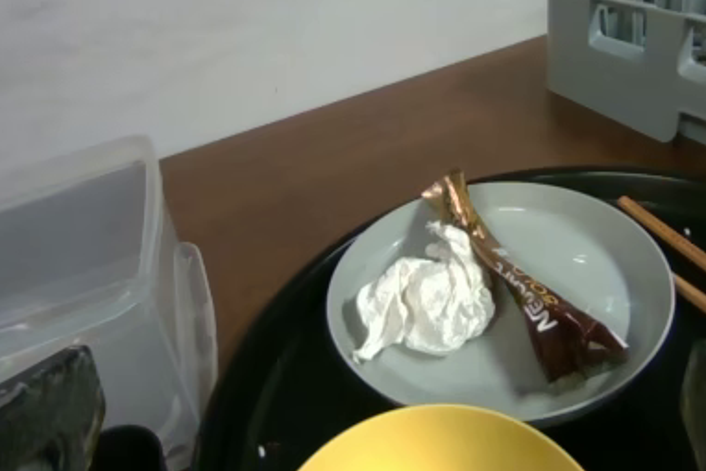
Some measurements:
<question>Trimming one side off the image so that the part of the grey-white round plate at (618, 259) is cut out, which side goes, the right or left?</question>
<answer>right</answer>
<question>In a horizontally flipped copy of this image, which side of the brown-gold crinkled wrapper at (542, 314) would the crumpled white tissue at (424, 300) be on, left or right?</question>
<answer>right</answer>
<question>Compared with panning right, does panning the camera left carry more or less chance of the brown-gold crinkled wrapper at (542, 314) blocking the middle of the view?</question>
<answer>less</answer>
